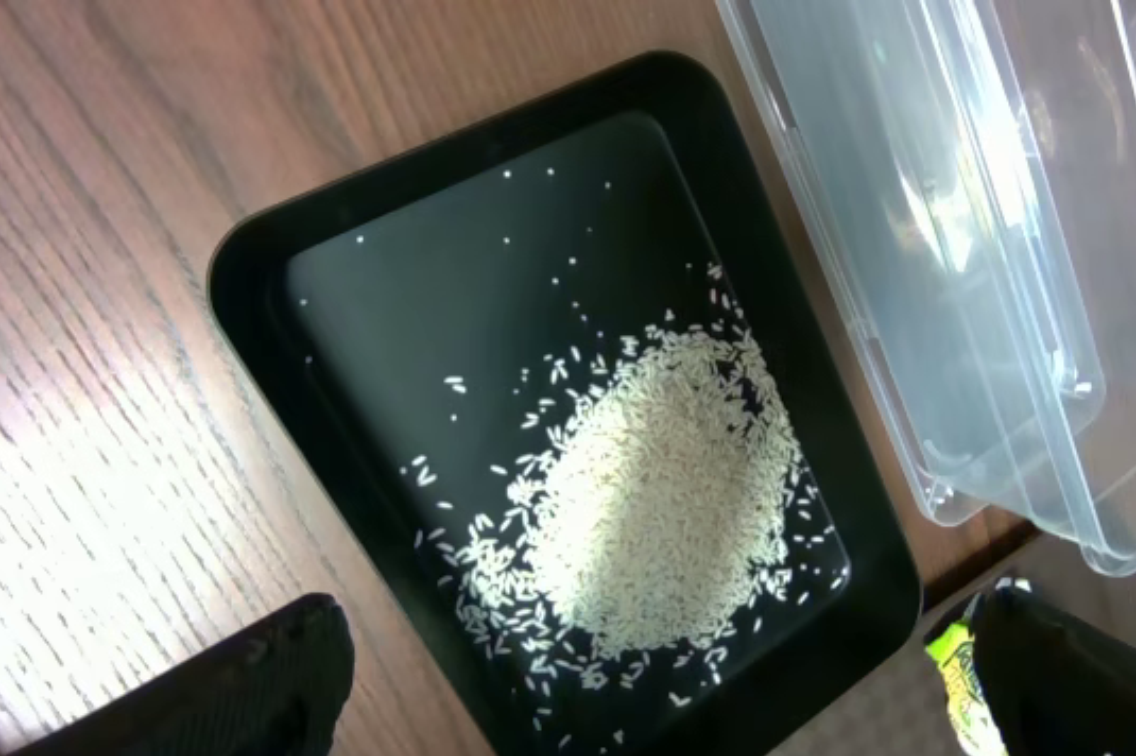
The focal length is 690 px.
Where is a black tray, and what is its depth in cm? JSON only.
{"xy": [270, 277], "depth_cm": 23.8}
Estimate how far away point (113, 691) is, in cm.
23.3
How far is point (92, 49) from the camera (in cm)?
21.5
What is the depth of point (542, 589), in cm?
28.5
